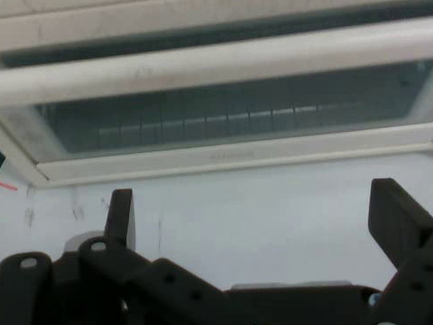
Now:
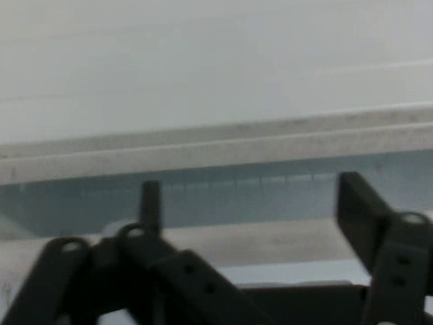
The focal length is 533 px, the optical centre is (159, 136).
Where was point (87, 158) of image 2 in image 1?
[95, 14]
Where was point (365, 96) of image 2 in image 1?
out of view
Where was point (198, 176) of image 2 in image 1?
[194, 113]
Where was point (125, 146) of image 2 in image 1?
[124, 0]
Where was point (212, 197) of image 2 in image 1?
[206, 129]
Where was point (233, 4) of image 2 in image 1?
out of view
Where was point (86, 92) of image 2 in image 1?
out of view
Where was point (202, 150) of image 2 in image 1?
[183, 6]
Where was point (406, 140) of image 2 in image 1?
out of view
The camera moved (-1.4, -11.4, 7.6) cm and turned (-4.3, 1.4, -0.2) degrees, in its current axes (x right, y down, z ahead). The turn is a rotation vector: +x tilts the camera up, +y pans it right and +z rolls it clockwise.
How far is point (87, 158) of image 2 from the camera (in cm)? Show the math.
In image 1: (95, 14)
Lens distortion: small
Without the rotation = (95, 14) rotated by (4.3, -1.4, 0.2) degrees = (81, -30)
Parallax in y = -30 - 158 = -188 px
Pixels from centre = -30 - 136 = -166 px
Depth = (focal length · move down - pixels from centre · move ahead) / parallax = (533 · (-11.4) - (-166) · 7.6) / (-188) = (-6076.2 - (-1261.6)) / (-188) = -4814.6 / (-188) = 25.6 cm
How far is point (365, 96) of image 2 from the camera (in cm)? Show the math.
In image 1: out of view, so can't triangulate
Estimated depth ≈ 23.1 cm
